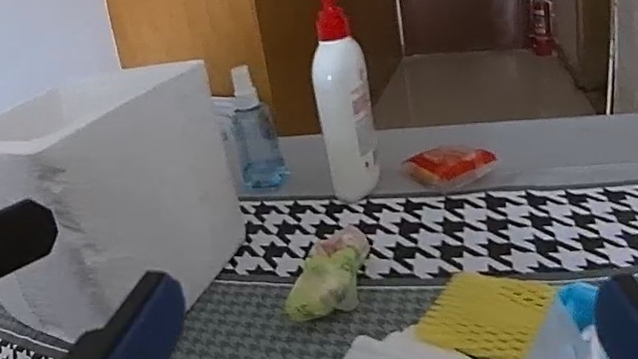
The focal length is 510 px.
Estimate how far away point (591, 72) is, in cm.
274.8
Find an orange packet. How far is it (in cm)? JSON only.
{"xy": [452, 166], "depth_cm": 45.7}
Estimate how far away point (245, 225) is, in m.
0.449
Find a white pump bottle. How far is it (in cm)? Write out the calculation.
Position in the image: (345, 117)
Opposite edges: (314, 94), (369, 84)
Span in the image = sqrt((369 - 314)**2 + (94 - 84)**2) = 56 px
Actual span ~ 5.0 cm
Distance = focal length * actual span / span in the image = 510 * 5.0 / 56 = 45.5 cm
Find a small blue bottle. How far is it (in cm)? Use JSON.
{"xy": [257, 141], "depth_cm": 49.7}
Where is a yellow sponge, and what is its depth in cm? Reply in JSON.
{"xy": [491, 322], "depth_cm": 27.7}
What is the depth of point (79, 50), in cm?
141.6
